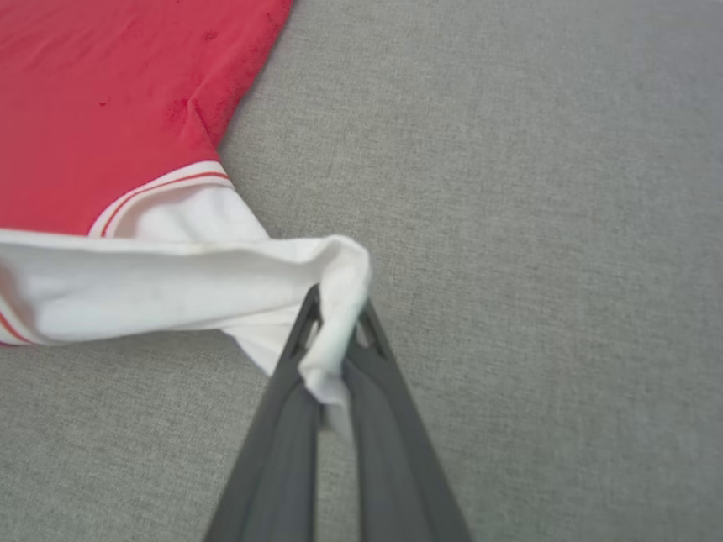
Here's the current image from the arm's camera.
Distance of the spot at <232, 144> from the lens (cm)? -> 21.2 cm
Distance of the spot at <220, 199> from the lens (cm)? -> 17.6 cm
Distance of the spot at <486, 517> from the lens (cm)? -> 14.7 cm
Distance of the spot at <81, 399> from the lens (cm)? -> 15.7 cm
Distance of the spot at <130, 428> from the lens (cm)? -> 15.3 cm
Distance of the spot at <234, 381> from the lens (cm)? -> 16.1 cm
Roughly how far is the spot at <81, 399> from the spot at <208, 8> in the actual scene (cm)? -> 25.2 cm
